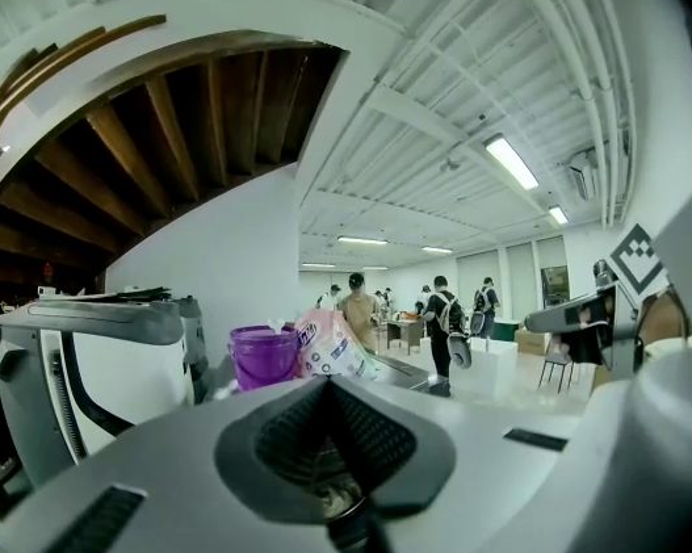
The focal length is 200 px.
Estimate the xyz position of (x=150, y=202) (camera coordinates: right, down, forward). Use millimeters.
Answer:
(-1326, -523, 935)

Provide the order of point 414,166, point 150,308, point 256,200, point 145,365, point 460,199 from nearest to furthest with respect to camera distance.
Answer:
1. point 145,365
2. point 150,308
3. point 256,200
4. point 414,166
5. point 460,199

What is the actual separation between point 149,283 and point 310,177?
180.3cm

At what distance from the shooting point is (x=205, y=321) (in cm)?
133.9

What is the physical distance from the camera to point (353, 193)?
8.925ft

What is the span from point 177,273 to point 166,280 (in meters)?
0.113

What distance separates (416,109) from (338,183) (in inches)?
55.03

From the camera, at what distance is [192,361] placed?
0.952 meters

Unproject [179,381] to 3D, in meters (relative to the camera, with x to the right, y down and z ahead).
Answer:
(-0.474, 0.308, 0.412)

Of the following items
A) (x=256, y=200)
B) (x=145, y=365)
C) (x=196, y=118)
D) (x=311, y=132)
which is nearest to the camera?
(x=145, y=365)

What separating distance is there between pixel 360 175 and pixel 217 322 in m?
2.238

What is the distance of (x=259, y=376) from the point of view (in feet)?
1.194

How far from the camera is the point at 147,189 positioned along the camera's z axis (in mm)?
820

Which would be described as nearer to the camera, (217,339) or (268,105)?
(268,105)

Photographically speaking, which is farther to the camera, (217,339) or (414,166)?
(414,166)

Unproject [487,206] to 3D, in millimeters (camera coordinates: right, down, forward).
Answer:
(2412, -1164, 2939)

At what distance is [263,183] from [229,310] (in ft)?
3.973

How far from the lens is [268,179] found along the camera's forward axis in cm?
169.0

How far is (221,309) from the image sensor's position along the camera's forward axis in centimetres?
141.5

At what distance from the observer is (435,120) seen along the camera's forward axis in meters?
1.305

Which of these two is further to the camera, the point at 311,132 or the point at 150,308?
the point at 311,132

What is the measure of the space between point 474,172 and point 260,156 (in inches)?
95.98

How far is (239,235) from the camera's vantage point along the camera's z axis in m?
1.540
